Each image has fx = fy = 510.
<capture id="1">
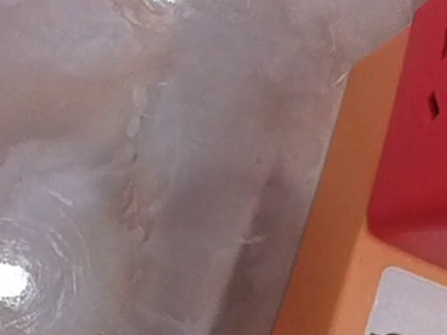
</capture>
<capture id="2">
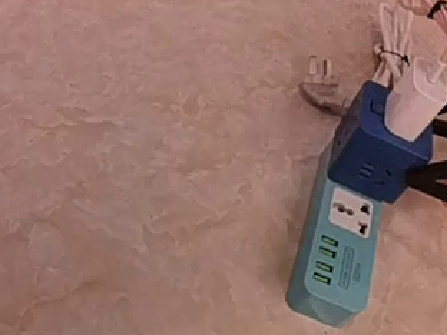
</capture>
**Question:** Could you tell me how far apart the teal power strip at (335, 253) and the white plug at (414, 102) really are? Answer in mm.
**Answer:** 116

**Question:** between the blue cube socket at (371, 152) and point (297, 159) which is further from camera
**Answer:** point (297, 159)

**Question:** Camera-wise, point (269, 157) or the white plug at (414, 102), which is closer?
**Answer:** white plug at (414, 102)

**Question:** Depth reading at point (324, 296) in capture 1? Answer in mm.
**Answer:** 99

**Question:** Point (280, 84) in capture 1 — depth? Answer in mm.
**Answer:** 134

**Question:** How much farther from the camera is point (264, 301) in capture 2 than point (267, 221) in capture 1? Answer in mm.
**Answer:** 215

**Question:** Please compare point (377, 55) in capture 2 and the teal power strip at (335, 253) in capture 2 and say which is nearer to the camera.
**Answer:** teal power strip at (335, 253) in capture 2

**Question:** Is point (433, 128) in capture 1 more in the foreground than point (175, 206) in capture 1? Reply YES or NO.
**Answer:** YES

